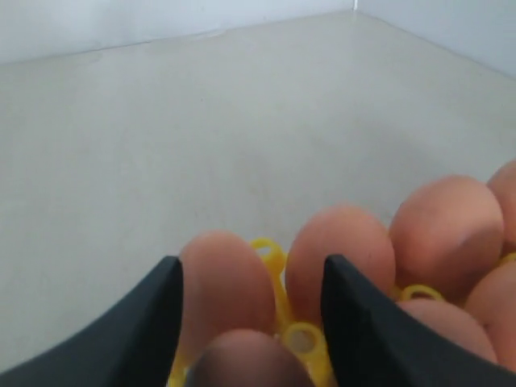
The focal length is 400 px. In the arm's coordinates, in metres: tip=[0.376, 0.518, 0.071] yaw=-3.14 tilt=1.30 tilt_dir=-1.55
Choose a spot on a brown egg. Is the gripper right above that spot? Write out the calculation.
Brown egg: pixel (447, 229)
Where the gripper would land: (257, 312)
Offset right in the image ≈ 0.074 m
Offset up in the image ≈ 0.035 m
Image right, in the arm's axes = (cos(yaw), sin(yaw)) = (cos(-3.14), sin(-3.14)) = (-1.000, -0.002)
Image up, in the arm's axes = (-sin(yaw), cos(yaw)) = (0.002, -1.000)
Move = offset right × image right + offset up × image up = 0.074 × (-1.000, -0.002) + 0.035 × (0.002, -1.000) = (-0.074, -0.035) m
Goal = tip + move = (0.376, 0.518) + (-0.074, -0.035) = (0.302, 0.483) m
Length of the move = √((-0.074)² + (-0.035)²) = 0.082 m
Lined up (within 0.02 m)? 0.082 ≥ 0.02, so no
